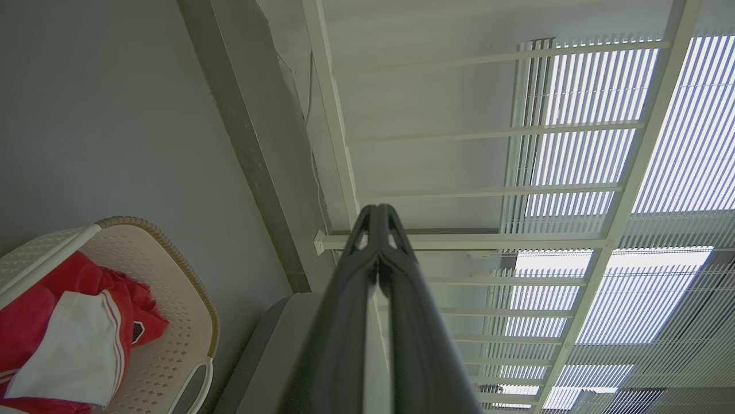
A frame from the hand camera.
Point column 490, row 68 appears at a camera distance of 84.4 cm.
Point column 108, row 248 appears at a camera distance of 37.5 cm.
Point column 253, row 333 appears at a camera distance of 78.2 cm.
Point column 217, row 233 appears at a camera distance of 67.1 cm.
Point column 474, row 315 appears at a camera distance of 120.9 cm.
Point column 657, row 72 appears at a camera distance of 67.2 cm.
